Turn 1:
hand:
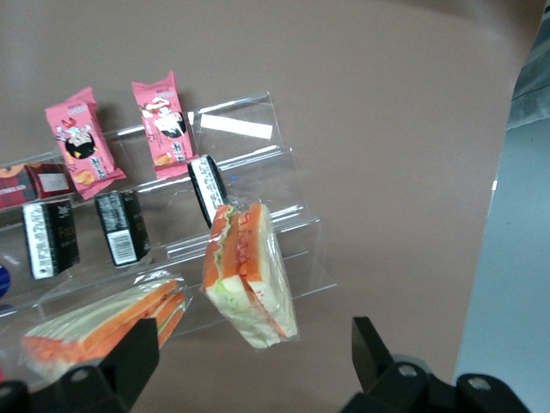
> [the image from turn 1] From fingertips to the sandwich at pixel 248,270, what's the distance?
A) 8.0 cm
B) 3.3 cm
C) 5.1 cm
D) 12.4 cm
A) 8.0 cm
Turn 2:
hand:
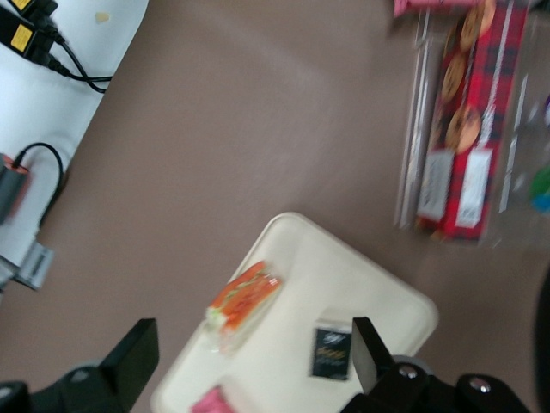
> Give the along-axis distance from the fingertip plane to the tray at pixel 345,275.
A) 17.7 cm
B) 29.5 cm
B) 29.5 cm
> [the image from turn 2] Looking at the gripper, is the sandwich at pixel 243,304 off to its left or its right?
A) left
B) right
A) left
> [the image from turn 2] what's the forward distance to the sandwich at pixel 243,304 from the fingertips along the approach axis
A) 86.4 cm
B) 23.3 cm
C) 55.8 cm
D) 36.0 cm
B) 23.3 cm
